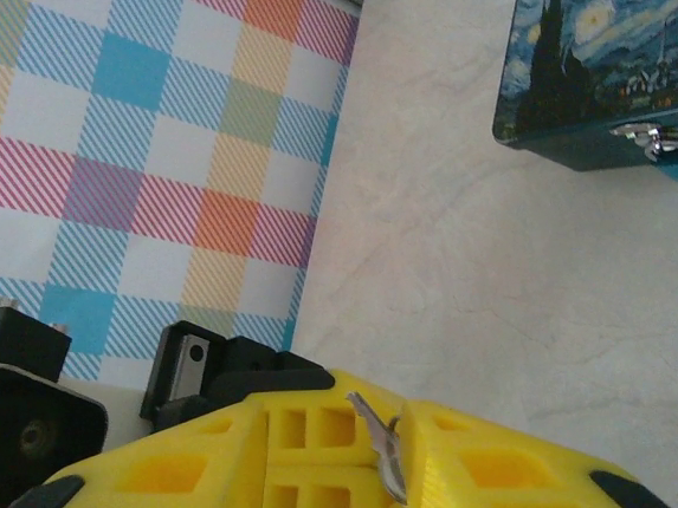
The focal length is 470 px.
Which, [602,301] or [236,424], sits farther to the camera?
[602,301]

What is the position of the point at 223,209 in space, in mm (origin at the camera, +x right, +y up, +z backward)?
(-175, 67, -697)

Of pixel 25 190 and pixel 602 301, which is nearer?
pixel 602 301

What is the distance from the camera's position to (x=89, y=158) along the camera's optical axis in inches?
24.02

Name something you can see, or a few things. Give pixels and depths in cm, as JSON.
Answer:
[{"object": "padlock", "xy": [676, 160], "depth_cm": 24.7}, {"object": "blue starry-sky box", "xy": [602, 59], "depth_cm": 24.1}, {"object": "key", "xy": [380, 449], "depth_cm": 10.8}]

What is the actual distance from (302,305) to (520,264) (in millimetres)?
388

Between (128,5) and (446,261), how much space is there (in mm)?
556

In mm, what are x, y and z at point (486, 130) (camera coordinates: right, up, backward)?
(132, 110, -416)

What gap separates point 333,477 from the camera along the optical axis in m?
0.112

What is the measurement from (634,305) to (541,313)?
0.064m

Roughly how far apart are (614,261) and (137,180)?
58.1 cm

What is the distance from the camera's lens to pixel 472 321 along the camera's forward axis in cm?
38.6

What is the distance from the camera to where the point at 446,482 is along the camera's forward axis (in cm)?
6.2

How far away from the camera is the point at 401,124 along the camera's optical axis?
0.544 metres

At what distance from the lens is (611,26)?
0.241 meters

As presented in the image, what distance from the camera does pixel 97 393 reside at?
5.33 inches

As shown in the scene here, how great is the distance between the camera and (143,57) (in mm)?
634

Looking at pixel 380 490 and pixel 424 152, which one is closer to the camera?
pixel 380 490
